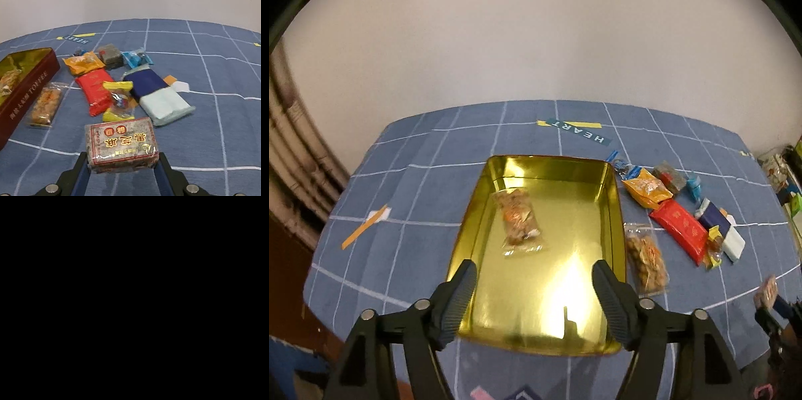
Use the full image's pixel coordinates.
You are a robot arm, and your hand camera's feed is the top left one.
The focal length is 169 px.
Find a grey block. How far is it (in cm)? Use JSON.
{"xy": [109, 55], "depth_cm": 31.1}
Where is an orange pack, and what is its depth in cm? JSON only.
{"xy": [84, 62], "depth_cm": 31.3}
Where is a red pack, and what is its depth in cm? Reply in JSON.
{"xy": [95, 91], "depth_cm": 26.1}
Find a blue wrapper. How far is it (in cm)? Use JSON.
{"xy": [137, 58], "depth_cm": 30.0}
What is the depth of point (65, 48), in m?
0.430
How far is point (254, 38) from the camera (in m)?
0.378
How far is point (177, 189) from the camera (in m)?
0.078
